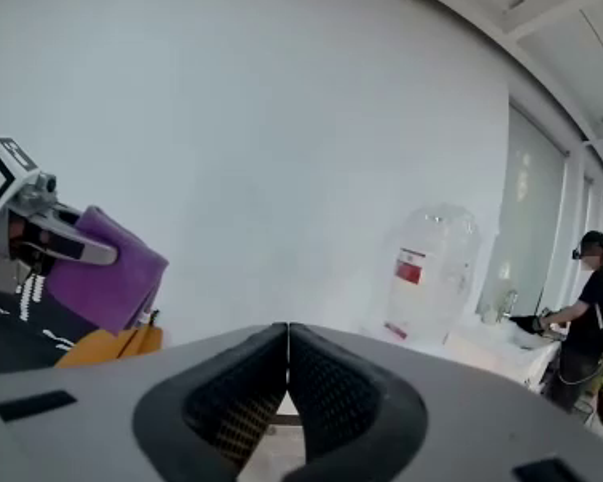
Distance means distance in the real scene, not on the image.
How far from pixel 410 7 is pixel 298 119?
111.1cm

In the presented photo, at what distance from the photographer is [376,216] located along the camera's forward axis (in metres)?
1.151

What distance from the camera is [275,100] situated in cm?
95.4

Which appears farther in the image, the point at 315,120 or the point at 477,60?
the point at 477,60

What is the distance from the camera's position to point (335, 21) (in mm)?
935

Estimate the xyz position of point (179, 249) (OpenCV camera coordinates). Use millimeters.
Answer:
(-518, 44, 976)

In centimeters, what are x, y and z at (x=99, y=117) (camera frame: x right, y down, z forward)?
(-90.5, -51.8, 79.4)

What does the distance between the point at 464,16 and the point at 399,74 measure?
2.386ft

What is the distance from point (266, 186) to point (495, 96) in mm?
1686

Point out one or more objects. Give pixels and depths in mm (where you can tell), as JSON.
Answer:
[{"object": "cloth", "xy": [104, 269], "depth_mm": 229}, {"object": "person", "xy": [587, 321]}, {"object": "dispenser", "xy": [426, 282], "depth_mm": 717}]

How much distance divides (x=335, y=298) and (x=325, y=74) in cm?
108.1

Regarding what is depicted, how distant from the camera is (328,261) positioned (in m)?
1.132

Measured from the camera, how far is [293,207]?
1.054 meters

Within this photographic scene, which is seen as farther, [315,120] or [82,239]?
[315,120]

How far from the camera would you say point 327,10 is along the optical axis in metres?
0.914

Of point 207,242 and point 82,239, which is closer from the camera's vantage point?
point 82,239

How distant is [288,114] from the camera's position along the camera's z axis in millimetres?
978

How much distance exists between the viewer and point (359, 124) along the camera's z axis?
105.5cm
